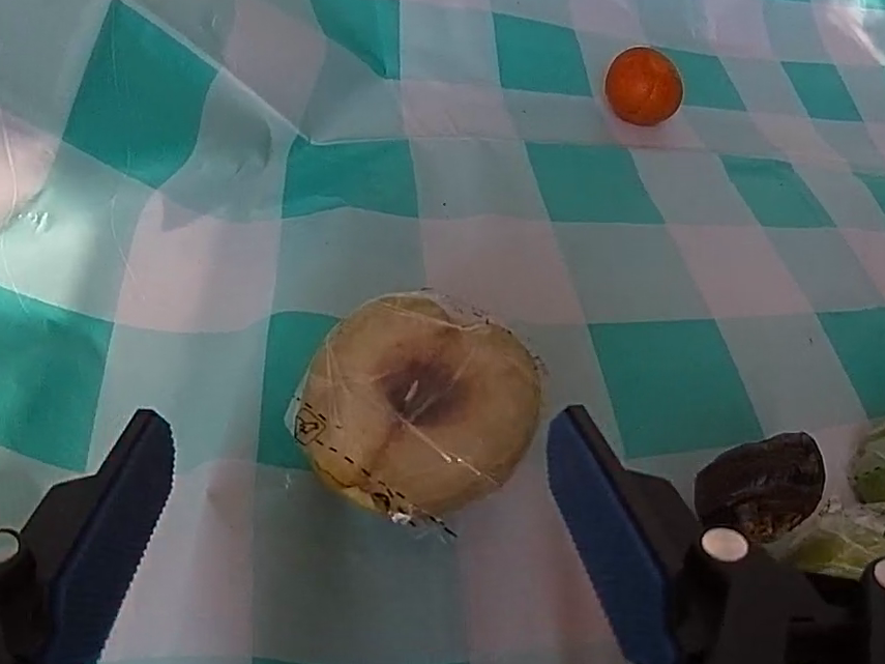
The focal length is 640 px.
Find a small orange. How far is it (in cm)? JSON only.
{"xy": [644, 83], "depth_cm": 30.2}
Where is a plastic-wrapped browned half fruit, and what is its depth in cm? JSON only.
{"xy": [419, 401], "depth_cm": 15.7}
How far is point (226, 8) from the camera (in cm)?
24.6
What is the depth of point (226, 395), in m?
0.186
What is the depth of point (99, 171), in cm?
19.7
